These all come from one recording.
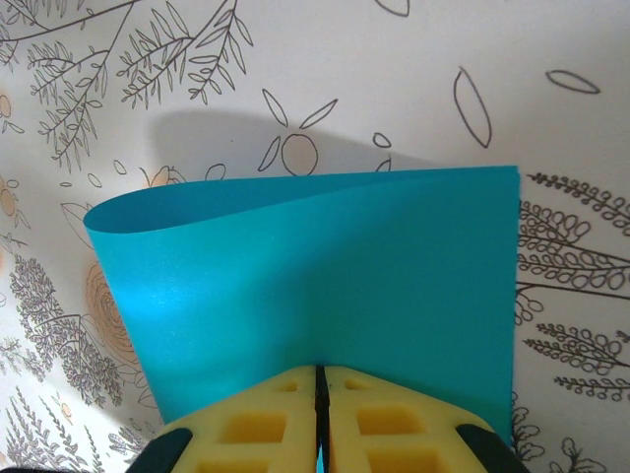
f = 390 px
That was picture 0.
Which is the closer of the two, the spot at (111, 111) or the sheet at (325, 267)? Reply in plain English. Between the spot at (111, 111) and the sheet at (325, 267), the one more in the foreground is the sheet at (325, 267).
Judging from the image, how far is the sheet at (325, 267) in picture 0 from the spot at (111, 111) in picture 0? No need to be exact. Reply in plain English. The straight-line distance between the sheet at (325, 267) in picture 0 and the spot at (111, 111) in picture 0 is 3 in.
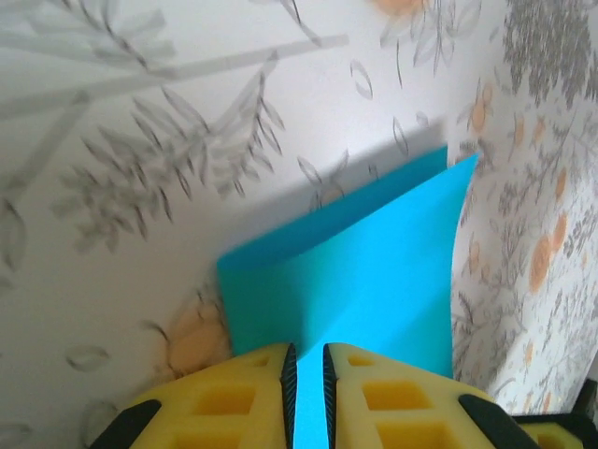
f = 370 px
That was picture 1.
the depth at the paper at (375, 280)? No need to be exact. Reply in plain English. The depth of the paper at (375, 280) is 5 in.
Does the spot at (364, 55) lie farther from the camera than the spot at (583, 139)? no
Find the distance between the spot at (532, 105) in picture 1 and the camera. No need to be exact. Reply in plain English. Seen from the camera, the spot at (532, 105) in picture 1 lies at a depth of 7 in.
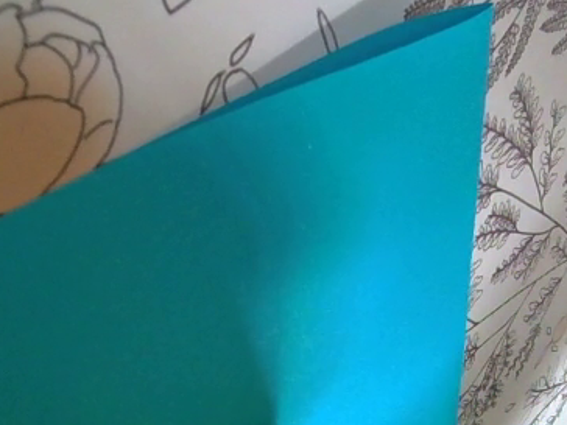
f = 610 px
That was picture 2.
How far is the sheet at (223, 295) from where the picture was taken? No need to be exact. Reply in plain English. The image puts the sheet at (223, 295) at a depth of 3 in.
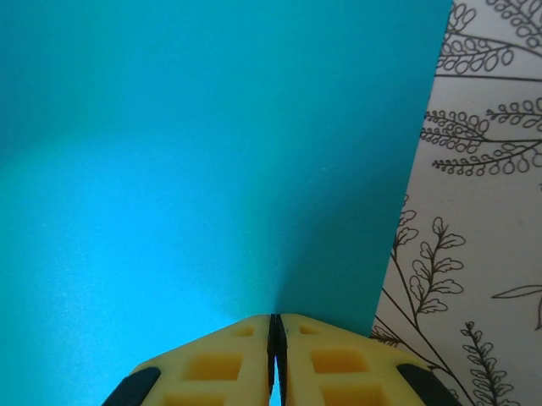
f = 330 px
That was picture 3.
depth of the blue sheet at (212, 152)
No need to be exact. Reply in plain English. Measured from the camera, the blue sheet at (212, 152) is 3 in away.
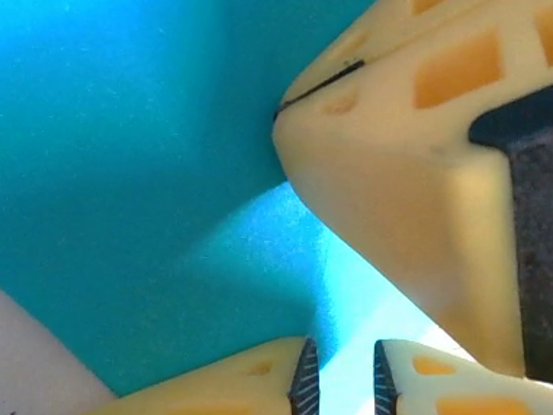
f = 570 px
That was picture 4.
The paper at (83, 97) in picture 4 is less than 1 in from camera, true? no
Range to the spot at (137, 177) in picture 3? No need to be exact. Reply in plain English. In camera coordinates, the spot at (137, 177) in picture 3 has a depth of 4 in.
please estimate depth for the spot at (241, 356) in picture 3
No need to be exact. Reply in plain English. The depth at the spot at (241, 356) in picture 3 is 3 in.
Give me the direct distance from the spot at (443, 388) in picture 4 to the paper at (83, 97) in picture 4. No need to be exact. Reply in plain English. The Euclidean distance from the spot at (443, 388) in picture 4 to the paper at (83, 97) in picture 4 measures 2 in.
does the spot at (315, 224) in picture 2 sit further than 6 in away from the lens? no
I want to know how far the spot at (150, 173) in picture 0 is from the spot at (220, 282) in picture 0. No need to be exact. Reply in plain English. A straight line from the spot at (150, 173) in picture 0 to the spot at (220, 282) in picture 0 would be 2 in long.
